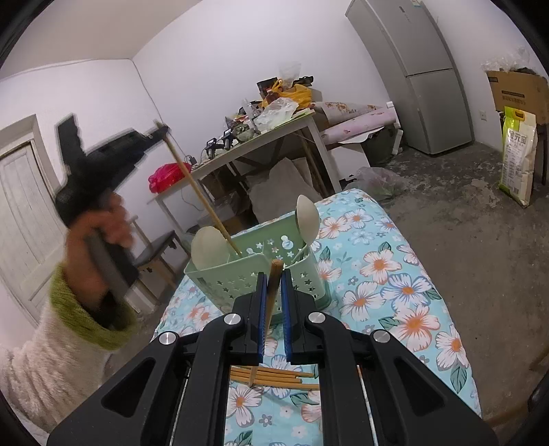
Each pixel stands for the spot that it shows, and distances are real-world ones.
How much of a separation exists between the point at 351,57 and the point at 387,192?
1.519 m

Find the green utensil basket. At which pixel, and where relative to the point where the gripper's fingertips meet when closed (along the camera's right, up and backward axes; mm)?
(242, 272), offset (-38, -22, -135)

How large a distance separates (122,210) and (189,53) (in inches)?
105.04

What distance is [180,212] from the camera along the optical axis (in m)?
2.092

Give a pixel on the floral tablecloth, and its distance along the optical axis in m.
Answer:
[395, 292], 0.248 m

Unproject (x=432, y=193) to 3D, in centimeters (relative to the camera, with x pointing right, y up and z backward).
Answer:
(105.3, 21.7, -108.0)

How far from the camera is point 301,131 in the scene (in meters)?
1.748

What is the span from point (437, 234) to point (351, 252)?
852mm

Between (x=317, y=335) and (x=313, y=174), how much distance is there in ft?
5.504

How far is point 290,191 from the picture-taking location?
161.0cm

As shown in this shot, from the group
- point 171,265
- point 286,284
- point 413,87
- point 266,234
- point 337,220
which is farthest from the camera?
point 171,265

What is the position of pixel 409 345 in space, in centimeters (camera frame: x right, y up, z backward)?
(15.9, -13.7, -17.7)

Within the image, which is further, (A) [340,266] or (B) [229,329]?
(A) [340,266]

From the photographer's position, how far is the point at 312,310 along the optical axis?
8.9 cm

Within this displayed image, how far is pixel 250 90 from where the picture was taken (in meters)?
1.900

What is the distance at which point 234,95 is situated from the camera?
6.399ft

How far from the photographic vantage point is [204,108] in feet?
6.798

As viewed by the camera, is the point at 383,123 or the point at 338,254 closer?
the point at 338,254

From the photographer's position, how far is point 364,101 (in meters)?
1.754
